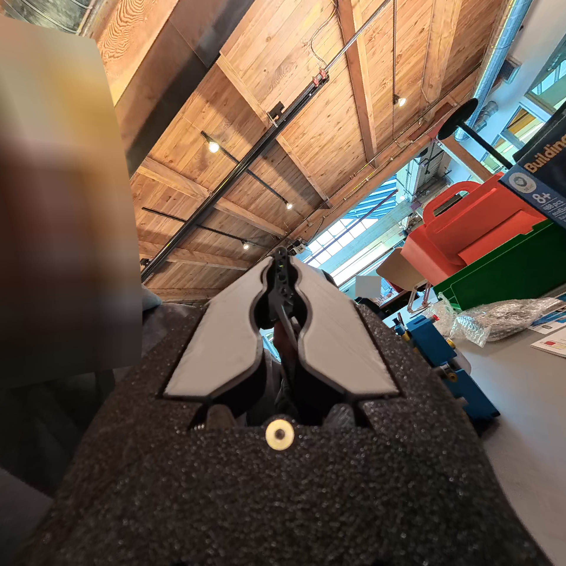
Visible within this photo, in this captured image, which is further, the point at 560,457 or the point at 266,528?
the point at 560,457

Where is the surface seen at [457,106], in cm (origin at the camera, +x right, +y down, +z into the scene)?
(324.5, -329.5, 442.7)

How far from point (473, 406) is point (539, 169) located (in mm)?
395

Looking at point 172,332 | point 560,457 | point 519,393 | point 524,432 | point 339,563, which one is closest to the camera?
point 339,563

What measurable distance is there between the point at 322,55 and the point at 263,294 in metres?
3.763

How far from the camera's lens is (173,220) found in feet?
11.896

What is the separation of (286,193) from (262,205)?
1.739ft

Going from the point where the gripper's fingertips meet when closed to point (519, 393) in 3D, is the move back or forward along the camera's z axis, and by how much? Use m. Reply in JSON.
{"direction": "forward", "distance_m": 0.100}

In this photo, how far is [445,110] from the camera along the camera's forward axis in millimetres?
4608

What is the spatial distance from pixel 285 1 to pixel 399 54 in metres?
2.103

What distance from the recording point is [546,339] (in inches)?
12.02

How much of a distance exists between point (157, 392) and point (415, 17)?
4.773 m

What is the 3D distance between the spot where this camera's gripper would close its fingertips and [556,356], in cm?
34.8

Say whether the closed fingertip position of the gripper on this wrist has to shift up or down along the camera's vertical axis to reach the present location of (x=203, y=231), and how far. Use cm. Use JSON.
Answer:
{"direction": "up", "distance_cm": 90.6}

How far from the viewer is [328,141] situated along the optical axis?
4.029 metres

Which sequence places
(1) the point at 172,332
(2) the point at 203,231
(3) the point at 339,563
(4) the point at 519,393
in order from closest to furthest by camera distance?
(3) the point at 339,563 < (1) the point at 172,332 < (4) the point at 519,393 < (2) the point at 203,231

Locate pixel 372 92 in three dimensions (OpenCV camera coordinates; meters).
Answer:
(1.362, -2.907, 3.628)

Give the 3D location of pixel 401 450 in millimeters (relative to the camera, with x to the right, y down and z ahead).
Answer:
(24, 35, 49)

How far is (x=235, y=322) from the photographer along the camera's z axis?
0.087 metres

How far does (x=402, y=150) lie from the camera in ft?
16.381

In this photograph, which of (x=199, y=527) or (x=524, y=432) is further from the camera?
(x=524, y=432)

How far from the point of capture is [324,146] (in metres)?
4.080

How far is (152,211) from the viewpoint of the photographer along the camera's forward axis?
10.715 ft

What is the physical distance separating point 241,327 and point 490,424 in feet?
0.976

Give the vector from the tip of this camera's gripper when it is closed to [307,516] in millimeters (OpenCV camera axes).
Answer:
(5, 55, -111)

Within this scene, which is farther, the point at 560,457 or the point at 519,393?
the point at 519,393

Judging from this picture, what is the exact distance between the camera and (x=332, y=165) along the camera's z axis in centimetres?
467.4
